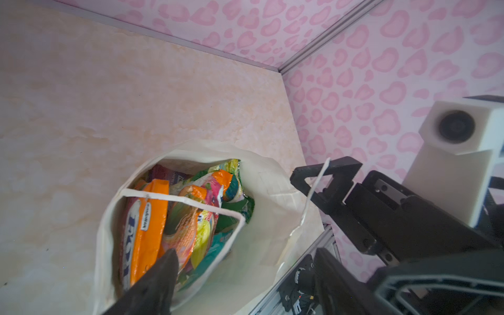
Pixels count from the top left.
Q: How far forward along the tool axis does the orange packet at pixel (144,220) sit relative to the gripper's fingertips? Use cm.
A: 6.3
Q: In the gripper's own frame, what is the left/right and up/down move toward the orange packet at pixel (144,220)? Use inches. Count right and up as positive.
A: -3.7, -1.4
